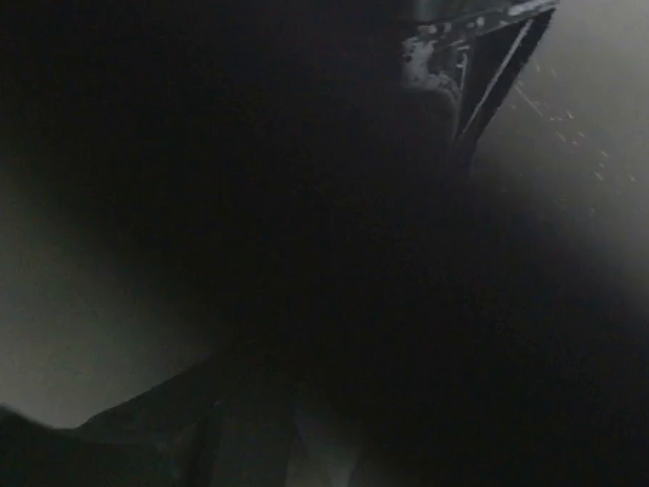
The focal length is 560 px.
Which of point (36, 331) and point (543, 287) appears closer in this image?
point (36, 331)

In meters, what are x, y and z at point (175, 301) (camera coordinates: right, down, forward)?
(-0.051, 0.020, 0.199)

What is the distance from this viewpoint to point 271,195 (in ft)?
0.705

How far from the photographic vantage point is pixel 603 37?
0.279 metres

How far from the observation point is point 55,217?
195mm

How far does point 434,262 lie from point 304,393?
74mm

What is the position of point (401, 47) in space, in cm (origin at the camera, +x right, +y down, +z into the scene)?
(1.4, -3.6, 10.3)

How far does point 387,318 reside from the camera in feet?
0.713

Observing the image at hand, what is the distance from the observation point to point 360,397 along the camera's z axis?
208mm

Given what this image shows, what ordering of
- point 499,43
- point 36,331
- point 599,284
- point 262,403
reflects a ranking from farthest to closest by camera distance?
point 599,284, point 36,331, point 499,43, point 262,403

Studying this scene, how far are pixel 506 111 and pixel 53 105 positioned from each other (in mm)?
186

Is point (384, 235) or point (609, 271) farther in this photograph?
point (609, 271)

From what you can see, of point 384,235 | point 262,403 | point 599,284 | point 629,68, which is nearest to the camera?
point 262,403

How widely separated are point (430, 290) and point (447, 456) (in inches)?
2.53

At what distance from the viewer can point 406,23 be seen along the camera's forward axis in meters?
0.100

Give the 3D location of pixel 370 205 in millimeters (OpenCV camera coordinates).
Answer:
(18, -15, 222)

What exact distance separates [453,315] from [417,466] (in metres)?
0.059

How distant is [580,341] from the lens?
0.778 feet

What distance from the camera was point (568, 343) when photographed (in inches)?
9.26

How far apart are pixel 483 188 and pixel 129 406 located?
0.192 metres

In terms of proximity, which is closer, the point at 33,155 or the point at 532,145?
the point at 33,155

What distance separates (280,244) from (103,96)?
0.082 m

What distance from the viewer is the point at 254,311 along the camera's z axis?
0.205 meters
